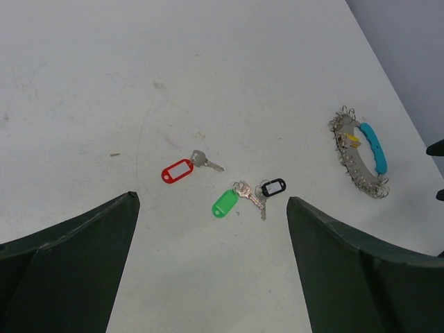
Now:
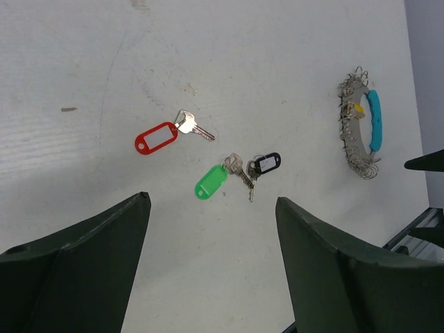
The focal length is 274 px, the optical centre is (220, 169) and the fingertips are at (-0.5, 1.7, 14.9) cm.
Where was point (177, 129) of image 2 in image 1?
[193, 163]
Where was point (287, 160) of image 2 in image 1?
[292, 185]
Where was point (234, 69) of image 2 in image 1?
[233, 118]
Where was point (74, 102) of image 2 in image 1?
[118, 150]
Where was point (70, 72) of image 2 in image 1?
[116, 131]
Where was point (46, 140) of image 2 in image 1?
[101, 176]
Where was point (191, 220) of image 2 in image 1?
[211, 235]
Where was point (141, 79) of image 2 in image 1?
[163, 131]
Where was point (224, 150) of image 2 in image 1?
[233, 178]
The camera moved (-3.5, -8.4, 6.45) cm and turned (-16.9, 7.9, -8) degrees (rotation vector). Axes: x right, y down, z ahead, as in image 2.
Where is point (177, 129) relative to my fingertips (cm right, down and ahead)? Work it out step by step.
Match in image 1: (193, 163)
Lens distortion: small
With the camera's turn undone = (193, 163) rotated by (16.9, -7.9, 8) degrees = (159, 71)
Parallax in y = 71 - 129 = -58 px
Pixels from centre = 71 - 169 = -98 px
Depth = (focal length · move down - pixels from centre · move ahead) / parallax = (274 · (-8.4) - (-98) · 6.45) / (-58) = (-2301.6 - (-632.1)) / (-58) = -1669.5 / (-58) = 28.8 cm
Right of the camera = (x - centre x) · depth / focal length = (177 - 220) · 28.8 / 274 = -4.5 cm
Down from the camera = (y - centre y) · depth / focal length = (129 - 169) · 28.8 / 274 = -4.2 cm
From the fingertips = (right, down, depth) - fingertips = (-4.5, -4.2, 28.8) - (-0.5, 1.7, 14.9) = (-4.0, -5.9, 13.9) cm
Would the fingertips close on that exact spot? no
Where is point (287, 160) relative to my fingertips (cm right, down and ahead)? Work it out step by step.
Match in image 1: (292, 185)
Lens distortion: small
With the camera's turn undone = (292, 185) rotated by (16.9, -7.9, 8) degrees = (257, 111)
Parallax in y = 111 - 160 = -49 px
Pixels from centre = 111 - 169 = -58 px
Depth = (focal length · move down - pixels from centre · move ahead) / parallax = (274 · (-8.4) - (-58) · 6.45) / (-49) = (-2301.6 - (-374.1)) / (-49) = -1927.5 / (-49) = 39.3 cm
Right of the camera = (x - centre x) · depth / focal length = (287 - 220) · 39.3 / 274 = 9.6 cm
Down from the camera = (y - centre y) · depth / focal length = (160 - 169) · 39.3 / 274 = -1.3 cm
From the fingertips = (right, down, depth) - fingertips = (9.6, -1.3, 39.3) - (-0.5, 1.7, 14.9) = (10.1, -3.0, 24.4) cm
Would the fingertips close on that exact spot? no
